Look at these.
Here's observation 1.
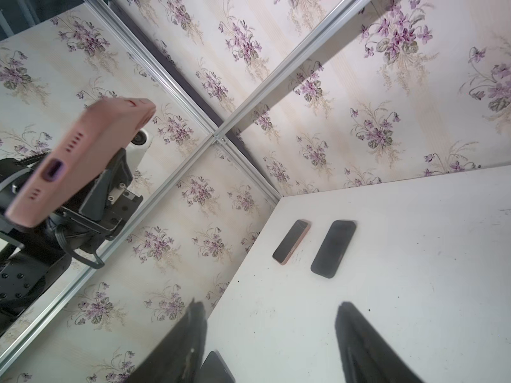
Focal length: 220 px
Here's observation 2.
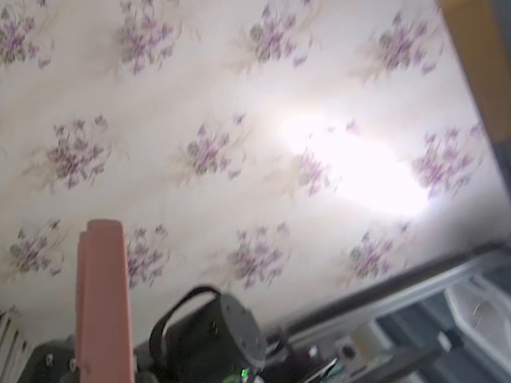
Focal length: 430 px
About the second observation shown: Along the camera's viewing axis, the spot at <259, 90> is 79 centimetres out.
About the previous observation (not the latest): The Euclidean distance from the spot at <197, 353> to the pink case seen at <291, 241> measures 61 centimetres.
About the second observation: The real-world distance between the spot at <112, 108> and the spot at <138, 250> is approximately 27 centimetres.
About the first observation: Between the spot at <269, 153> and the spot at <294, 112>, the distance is 24 centimetres.
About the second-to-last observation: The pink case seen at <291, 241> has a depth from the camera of 68 centimetres.
